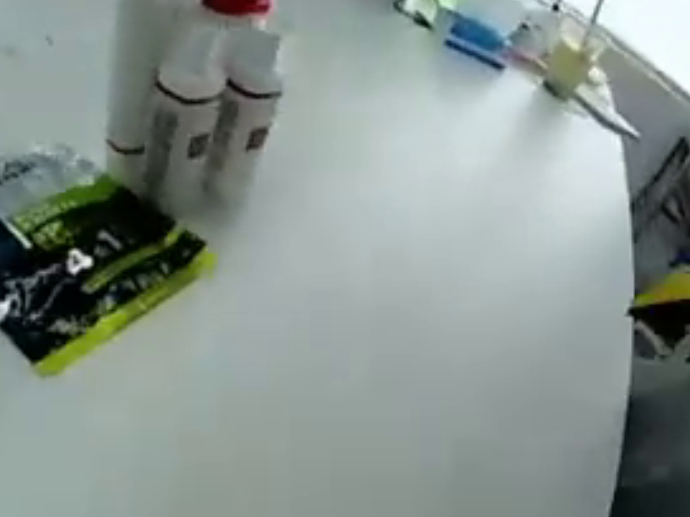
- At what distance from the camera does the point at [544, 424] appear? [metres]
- Around 0.293 m
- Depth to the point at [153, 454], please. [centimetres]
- Around 18.7 cm
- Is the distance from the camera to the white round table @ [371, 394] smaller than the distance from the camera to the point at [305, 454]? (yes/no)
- No
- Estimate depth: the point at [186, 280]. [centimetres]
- Around 26.0 cm
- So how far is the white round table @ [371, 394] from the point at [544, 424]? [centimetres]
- Around 11.8 cm
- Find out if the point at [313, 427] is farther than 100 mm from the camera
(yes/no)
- Yes
